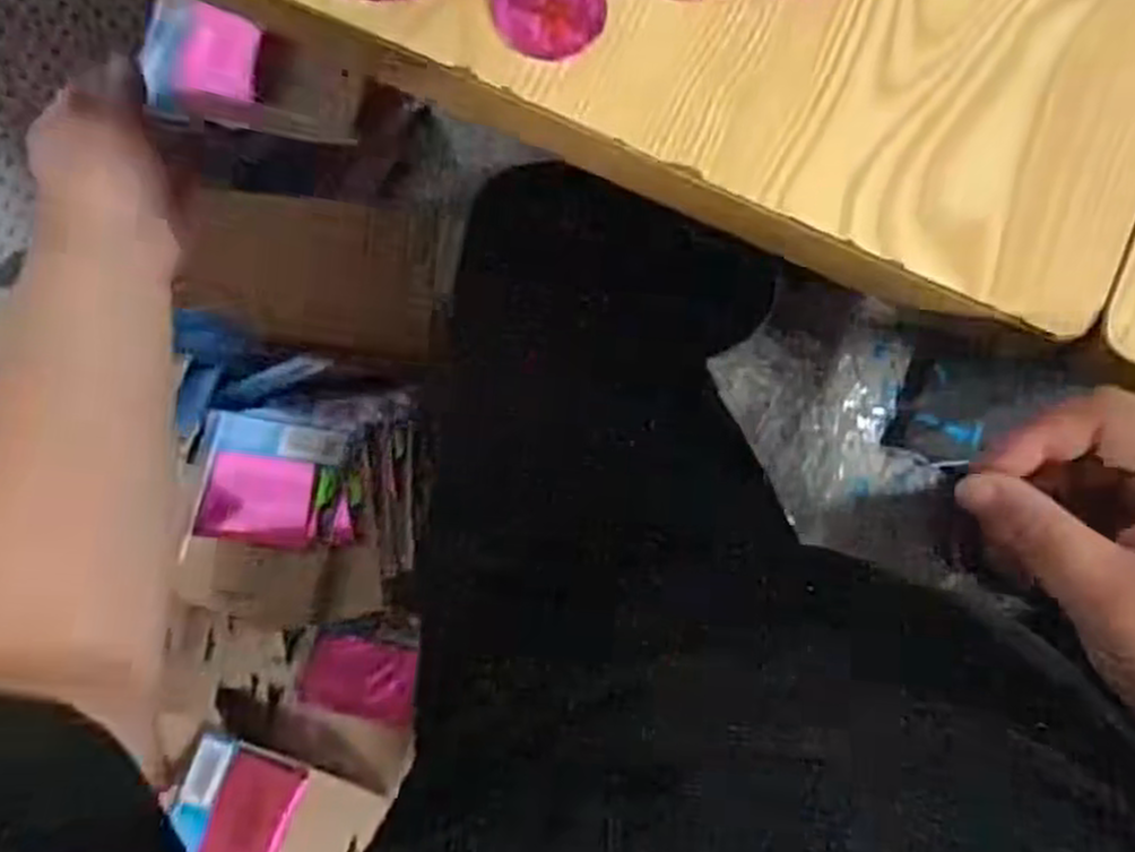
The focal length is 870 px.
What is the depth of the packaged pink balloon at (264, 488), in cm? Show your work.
Opposite edges: (192, 516), (353, 517)
True size ≈ 12.4 cm
Apparent size = √((353 − 192)² + (517 − 516)²) = 161 px
Distance from the camera = focal length × true size / apparent size = 870 × 12.4 / 161 = 67.0 cm
